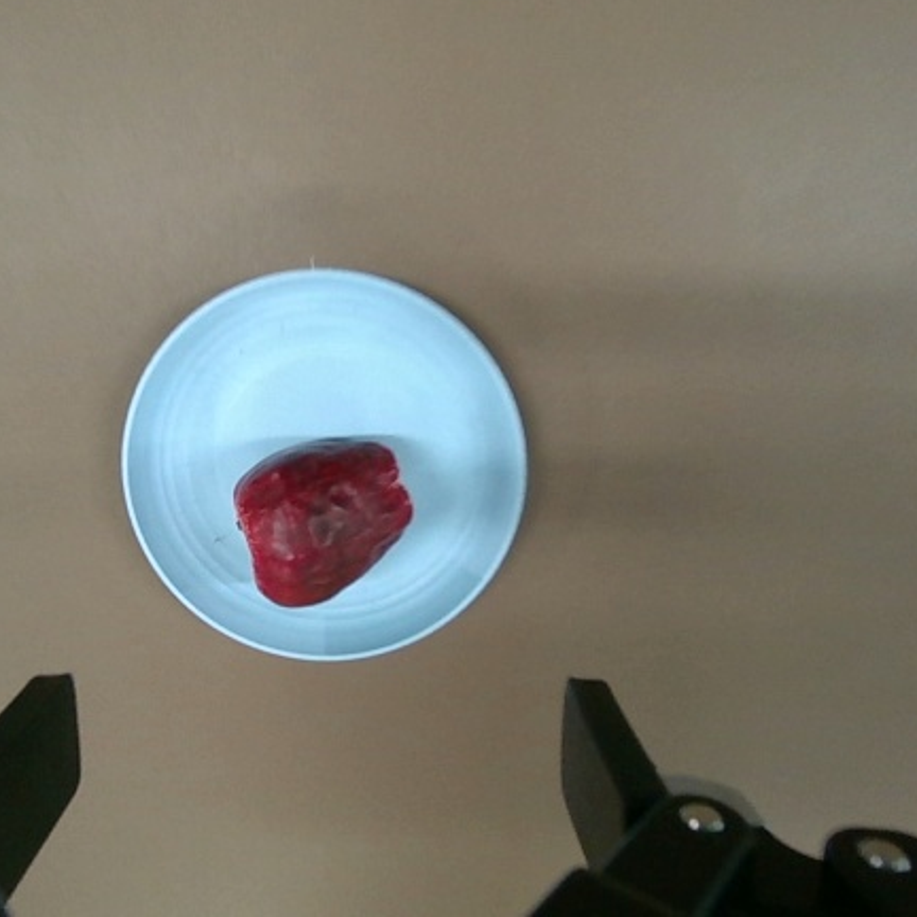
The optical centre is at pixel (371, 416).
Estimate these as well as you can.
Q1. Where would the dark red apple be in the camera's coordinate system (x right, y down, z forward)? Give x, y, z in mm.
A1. [-21, 39, 371]

